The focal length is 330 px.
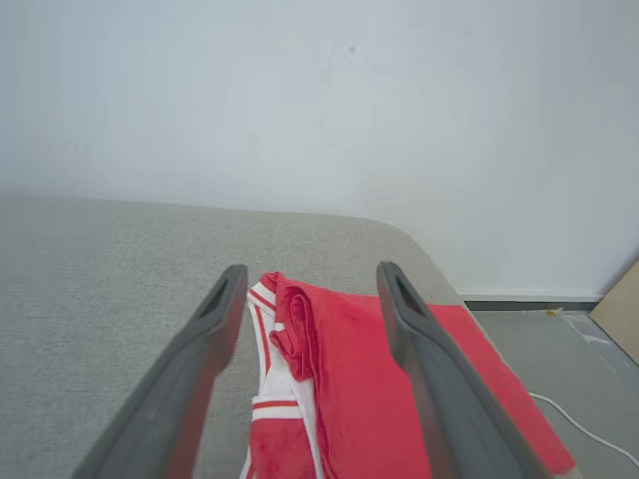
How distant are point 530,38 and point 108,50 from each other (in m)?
0.60

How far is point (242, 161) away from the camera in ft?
1.77

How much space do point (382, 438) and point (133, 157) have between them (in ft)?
1.71

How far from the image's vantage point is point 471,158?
59.1cm

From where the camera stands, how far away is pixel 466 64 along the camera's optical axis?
0.51 metres

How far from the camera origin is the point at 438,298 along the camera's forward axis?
1.155 ft

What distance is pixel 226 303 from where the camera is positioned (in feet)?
0.30

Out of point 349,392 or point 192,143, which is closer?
point 349,392

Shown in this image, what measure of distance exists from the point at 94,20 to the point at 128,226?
286 millimetres

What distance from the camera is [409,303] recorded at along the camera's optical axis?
0.09m

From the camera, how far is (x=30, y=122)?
1.528ft

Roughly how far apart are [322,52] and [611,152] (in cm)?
58.7

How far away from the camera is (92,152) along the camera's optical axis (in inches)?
19.63

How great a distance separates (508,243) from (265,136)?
1.824ft

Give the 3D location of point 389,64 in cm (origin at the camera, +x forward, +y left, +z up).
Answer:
(49.8, -10.3, 25.8)

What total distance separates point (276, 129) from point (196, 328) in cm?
48.2

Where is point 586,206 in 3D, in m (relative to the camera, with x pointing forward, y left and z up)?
(0.684, -0.572, 0.071)

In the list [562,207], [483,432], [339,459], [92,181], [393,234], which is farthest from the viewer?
[562,207]

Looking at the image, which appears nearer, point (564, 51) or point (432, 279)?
point (432, 279)

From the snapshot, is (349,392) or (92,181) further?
(92,181)

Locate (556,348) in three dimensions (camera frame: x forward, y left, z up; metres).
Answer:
(0.784, -0.598, -0.273)

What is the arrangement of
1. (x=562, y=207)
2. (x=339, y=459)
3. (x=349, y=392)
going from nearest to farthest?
(x=339, y=459) → (x=349, y=392) → (x=562, y=207)

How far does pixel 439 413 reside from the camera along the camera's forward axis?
6.2 cm
